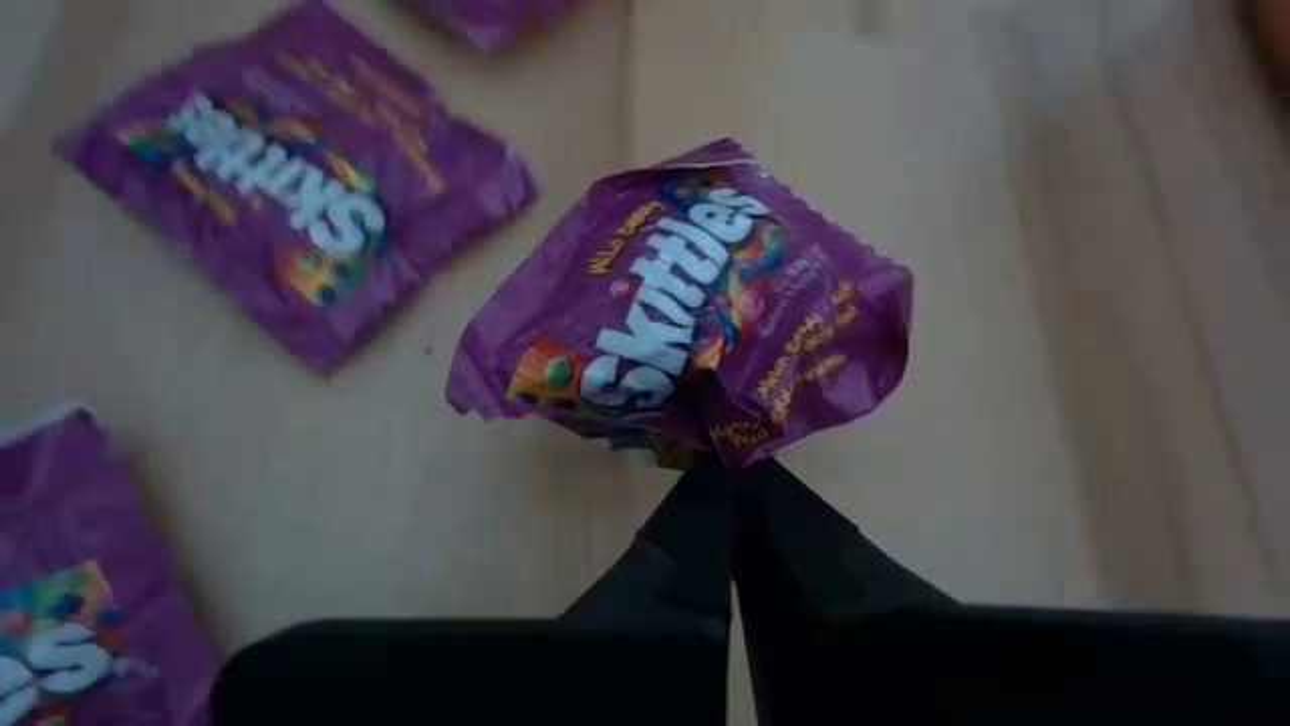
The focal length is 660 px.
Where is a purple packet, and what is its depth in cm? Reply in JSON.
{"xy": [686, 313], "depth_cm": 9.5}
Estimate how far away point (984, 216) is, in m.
0.183
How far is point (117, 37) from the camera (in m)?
0.153
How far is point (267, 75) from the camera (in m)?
0.151
